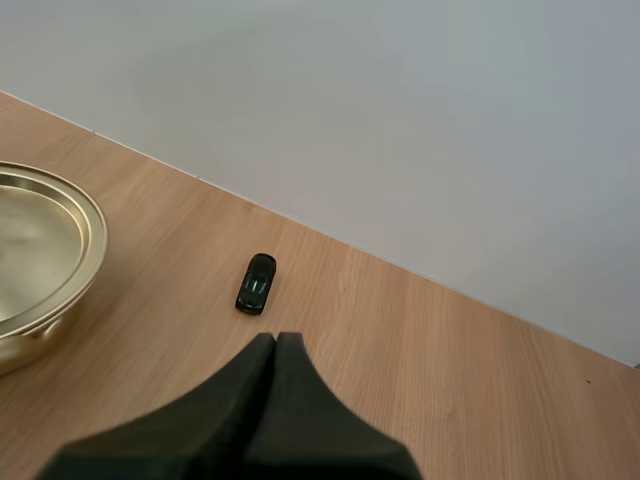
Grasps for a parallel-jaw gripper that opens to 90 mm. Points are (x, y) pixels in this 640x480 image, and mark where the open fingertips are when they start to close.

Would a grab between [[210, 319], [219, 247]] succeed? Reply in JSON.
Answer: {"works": false, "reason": "misses"}

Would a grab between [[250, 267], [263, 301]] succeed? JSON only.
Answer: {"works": false, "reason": "too_narrow"}

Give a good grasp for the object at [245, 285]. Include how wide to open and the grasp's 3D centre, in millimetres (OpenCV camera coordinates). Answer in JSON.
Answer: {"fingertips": [[232, 278], [279, 294]], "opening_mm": 49, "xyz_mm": [-66, 42, 387]}

